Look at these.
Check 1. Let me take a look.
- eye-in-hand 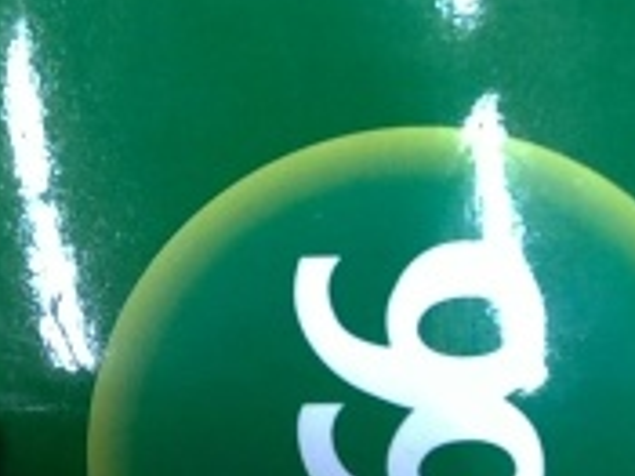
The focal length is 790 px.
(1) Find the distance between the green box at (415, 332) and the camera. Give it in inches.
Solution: 2.6
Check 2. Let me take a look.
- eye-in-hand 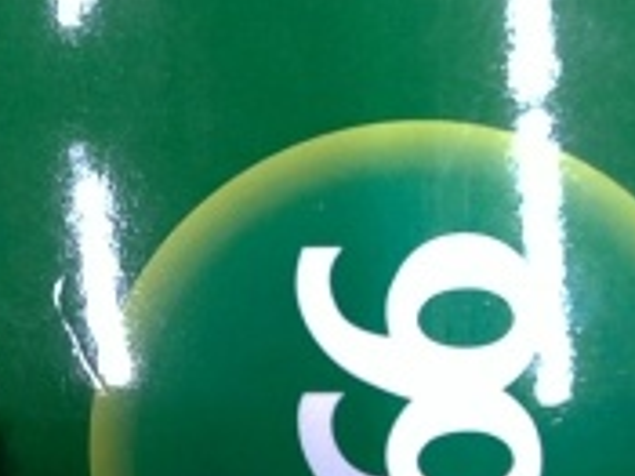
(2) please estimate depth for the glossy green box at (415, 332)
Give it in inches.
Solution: 2.6
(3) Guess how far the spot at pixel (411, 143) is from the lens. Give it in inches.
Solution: 2.6
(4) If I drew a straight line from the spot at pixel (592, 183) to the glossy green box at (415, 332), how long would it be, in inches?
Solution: 0.8
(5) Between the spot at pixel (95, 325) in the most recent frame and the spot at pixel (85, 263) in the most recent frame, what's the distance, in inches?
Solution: 0.2
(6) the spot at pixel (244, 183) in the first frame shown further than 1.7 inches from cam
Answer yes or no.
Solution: yes
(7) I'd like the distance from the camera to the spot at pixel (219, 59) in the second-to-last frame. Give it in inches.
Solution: 2.6
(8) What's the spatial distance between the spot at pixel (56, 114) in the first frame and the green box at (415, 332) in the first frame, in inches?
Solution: 1.4
